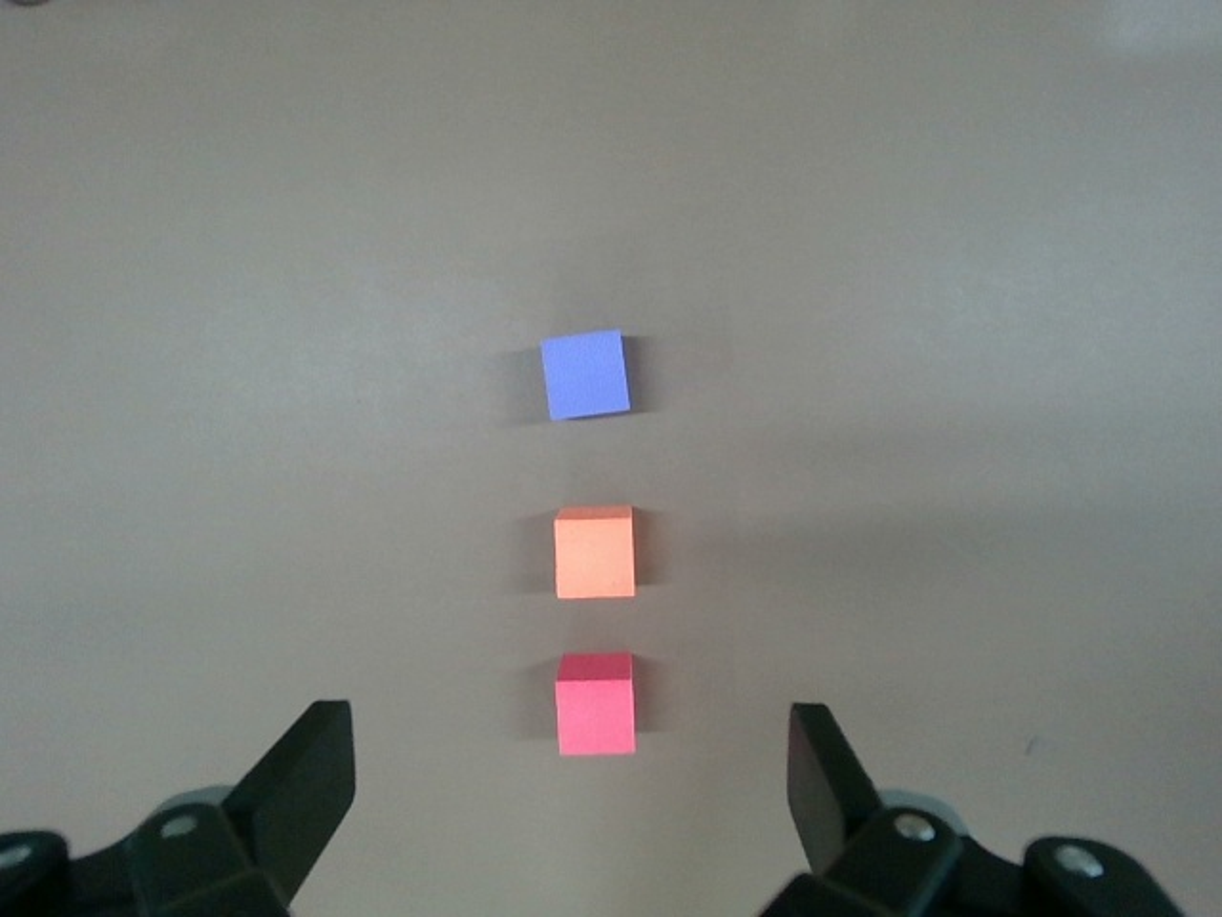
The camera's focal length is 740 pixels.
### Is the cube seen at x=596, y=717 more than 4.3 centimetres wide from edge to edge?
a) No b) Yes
b) Yes

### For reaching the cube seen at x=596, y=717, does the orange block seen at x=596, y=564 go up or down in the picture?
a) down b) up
a) down

